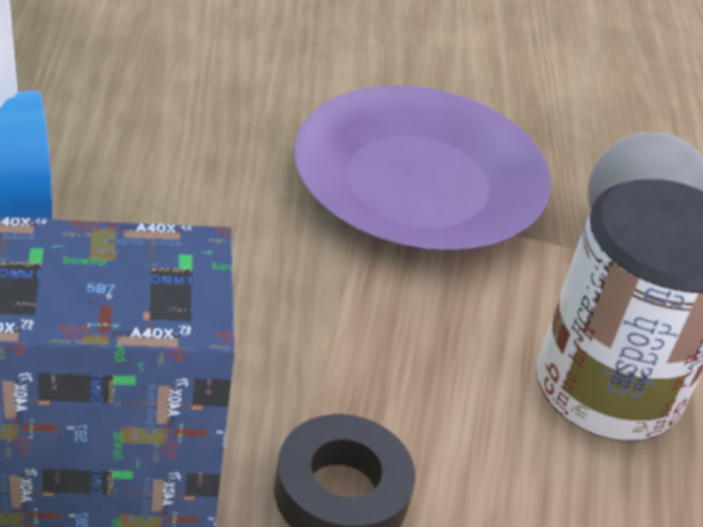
Input: How far is the can @ (642, 308) from where the picture was taken in centimeters? Return JSON.
Output: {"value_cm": 56.8}
Input: How far is the box @ (95, 391) from where the picture was taken in centimeters? Return JSON.
Output: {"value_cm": 43.7}
Input: How far is the plate @ (423, 167) from where the picture was taken in centimeters? Return JSON.
Output: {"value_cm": 75.9}
Input: How far is the spot at (588, 318) from where the picture was taken in centimeters? Return JSON.
Output: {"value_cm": 59.1}
Input: How far is the spot at (593, 391) from where the picture was taken in centimeters? Return JSON.
Output: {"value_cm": 61.0}
Input: How far is the spot at (58, 357) from where the picture was taken in centimeters? Return JSON.
Output: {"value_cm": 42.4}
Input: The spot at (560, 407) — depth in centimeters? Return JSON.
Output: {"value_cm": 63.0}
Input: Of the two, the spot at (131, 370) and the spot at (372, 156), which is closest to the camera? Return JSON.
Output: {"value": "spot at (131, 370)"}
